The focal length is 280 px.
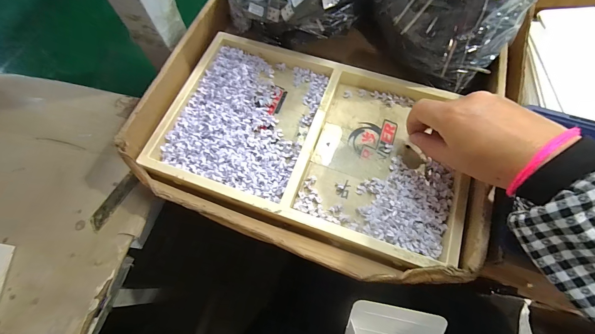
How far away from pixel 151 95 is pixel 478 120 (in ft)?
0.972

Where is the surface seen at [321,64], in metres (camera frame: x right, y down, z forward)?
(0.029, -0.125, 0.341)

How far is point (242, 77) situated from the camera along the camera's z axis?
1.115ft

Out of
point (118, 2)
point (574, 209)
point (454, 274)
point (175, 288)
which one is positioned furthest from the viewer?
point (175, 288)

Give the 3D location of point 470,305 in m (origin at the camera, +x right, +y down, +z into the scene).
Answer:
(0.267, 0.214, 0.433)

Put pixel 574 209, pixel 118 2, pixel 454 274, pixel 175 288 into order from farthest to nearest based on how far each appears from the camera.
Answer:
pixel 175 288, pixel 118 2, pixel 454 274, pixel 574 209

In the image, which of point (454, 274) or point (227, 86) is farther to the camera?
point (227, 86)

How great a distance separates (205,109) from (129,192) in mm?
125

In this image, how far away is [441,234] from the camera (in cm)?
26.7

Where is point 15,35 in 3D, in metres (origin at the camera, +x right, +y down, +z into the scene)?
(-0.428, -0.200, 0.426)

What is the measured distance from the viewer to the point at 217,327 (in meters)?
0.863

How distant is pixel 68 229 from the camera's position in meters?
0.301

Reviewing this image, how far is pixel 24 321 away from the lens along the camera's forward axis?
0.273m

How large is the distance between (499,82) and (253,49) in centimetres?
27.7

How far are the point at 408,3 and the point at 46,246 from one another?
444 millimetres

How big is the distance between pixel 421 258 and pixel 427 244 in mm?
24

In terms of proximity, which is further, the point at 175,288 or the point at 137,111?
the point at 175,288

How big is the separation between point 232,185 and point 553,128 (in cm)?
26.8

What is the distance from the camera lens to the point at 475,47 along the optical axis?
0.281 m

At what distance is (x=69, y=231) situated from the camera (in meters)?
0.301

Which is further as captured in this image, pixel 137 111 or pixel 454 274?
pixel 137 111

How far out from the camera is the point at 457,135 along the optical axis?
0.704 ft

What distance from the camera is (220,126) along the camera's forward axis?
1.012ft
